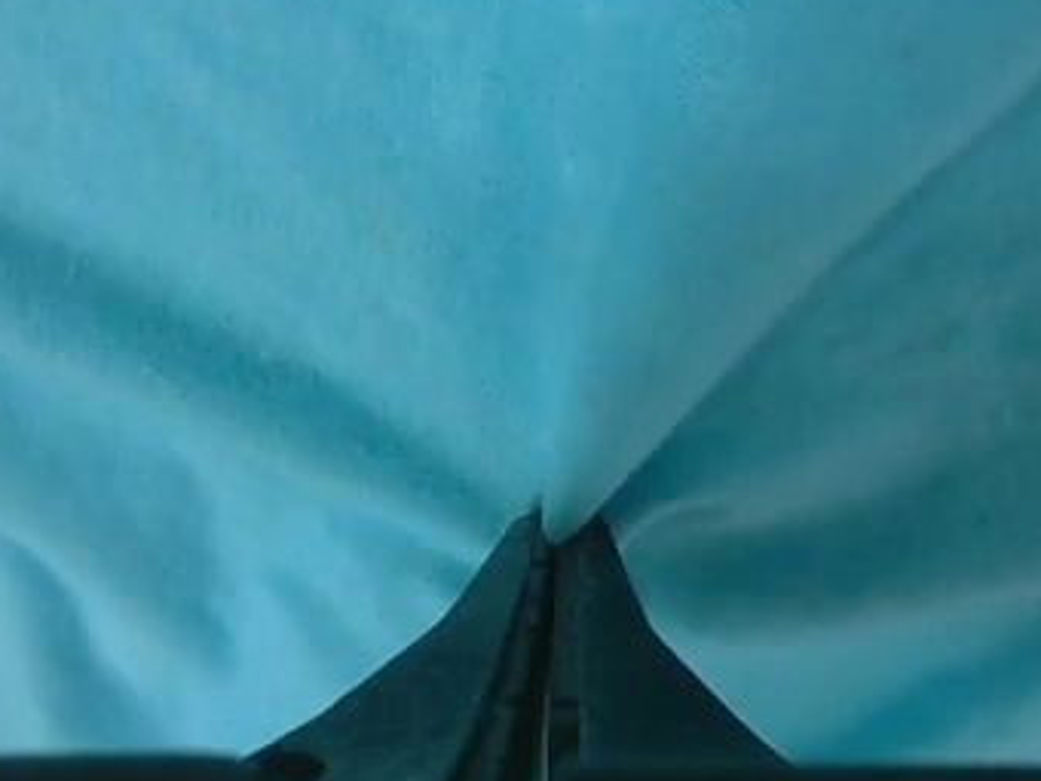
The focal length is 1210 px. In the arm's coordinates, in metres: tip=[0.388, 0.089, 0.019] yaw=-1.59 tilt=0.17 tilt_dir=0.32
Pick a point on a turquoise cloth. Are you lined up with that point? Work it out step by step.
Turquoise cloth: at (923, 139)
Going straight down, the gripper lands at: (562, 520)
Error right in the image ~ 0.036 m
Error up in the image ~ 0.055 m
Image right, in the arm's axes = (cos(yaw), sin(yaw)) = (cos(-1.59), sin(-1.59)) = (-0.019, -1.000)
Image up, in the arm's axes = (-sin(yaw), cos(yaw)) = (1.000, -0.019)
Move = error right * image right + error up * image up = 0.036 * (-0.019, -1.000) + 0.055 * (1.000, -0.019) = (0.054, -0.037) m
Target = tip + move = (0.388, 0.089) + (0.054, -0.037) = (0.442, 0.052) m
Length of the move = sqrt(0.054**2 + (-0.037)**2) = 0.065 m
Lined up (within 0.02 m)? 0.065 >= 0.02, so no
